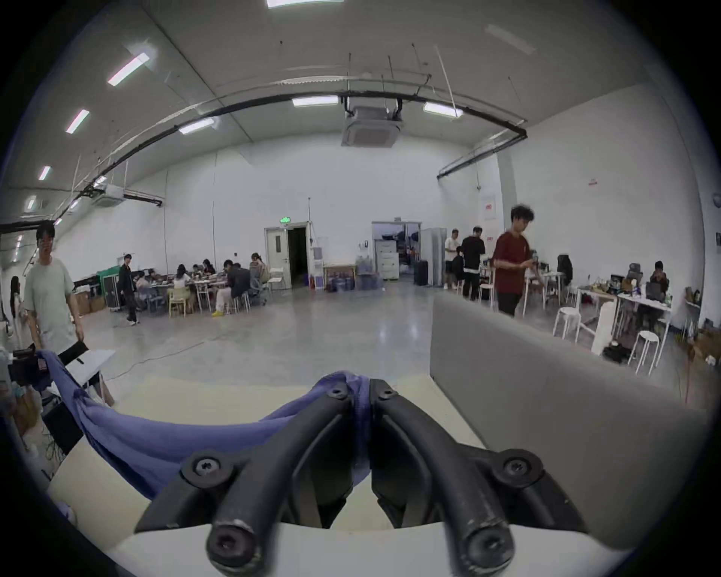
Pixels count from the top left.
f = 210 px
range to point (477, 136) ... 5.56 m
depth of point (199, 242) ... 6.00 m
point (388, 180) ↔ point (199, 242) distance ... 6.91 m
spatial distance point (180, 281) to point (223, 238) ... 2.75 m
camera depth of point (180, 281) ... 3.87 m
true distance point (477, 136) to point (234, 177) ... 8.57 m
